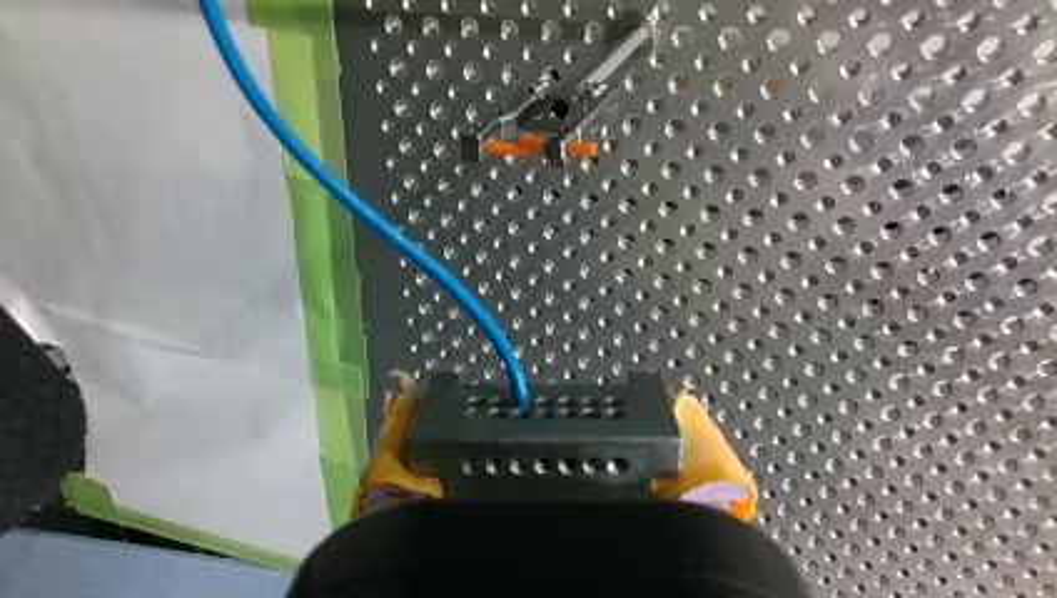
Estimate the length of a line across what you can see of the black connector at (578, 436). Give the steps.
Real size ~ 4.1 cm
Endpoints: (410, 436), (679, 436)
Apparent size = 679 - 410 = 269 px
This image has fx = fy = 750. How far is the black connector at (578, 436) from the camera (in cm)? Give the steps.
Depth = focal length * real size / apparent size = 750 * 4.1 / 269 = 11.4 cm
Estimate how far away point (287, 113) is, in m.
0.412
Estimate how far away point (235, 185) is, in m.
0.456
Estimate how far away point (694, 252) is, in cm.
37.8
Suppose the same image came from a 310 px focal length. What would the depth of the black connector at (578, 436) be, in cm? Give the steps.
Depth = focal length * real size / apparent size = 310 * 4.1 / 269 = 4.7 cm
